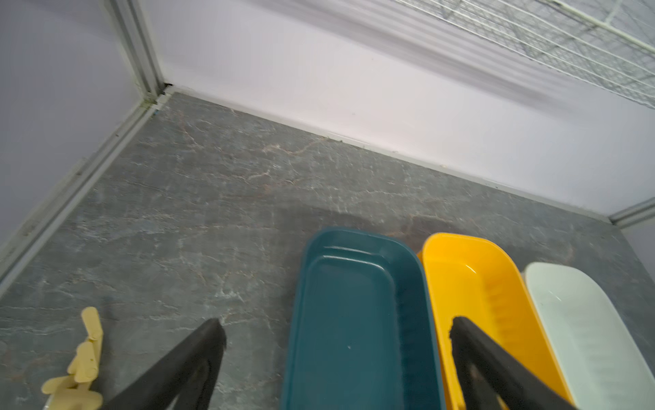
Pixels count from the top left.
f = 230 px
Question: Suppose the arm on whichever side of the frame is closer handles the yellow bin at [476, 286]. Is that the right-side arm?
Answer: yes

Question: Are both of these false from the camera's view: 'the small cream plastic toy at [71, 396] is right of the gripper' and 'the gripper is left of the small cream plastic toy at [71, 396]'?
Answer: yes

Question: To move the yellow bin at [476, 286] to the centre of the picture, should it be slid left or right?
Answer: left

